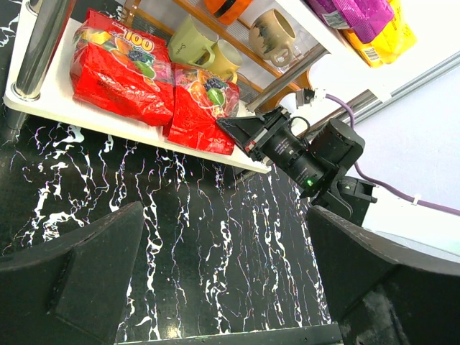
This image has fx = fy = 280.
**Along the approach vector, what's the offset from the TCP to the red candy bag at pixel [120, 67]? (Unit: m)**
~0.276 m

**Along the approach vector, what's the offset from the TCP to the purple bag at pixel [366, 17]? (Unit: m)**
~0.257 m

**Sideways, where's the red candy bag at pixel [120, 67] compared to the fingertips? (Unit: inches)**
6.0 in to the left

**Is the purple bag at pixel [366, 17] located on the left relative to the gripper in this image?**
no

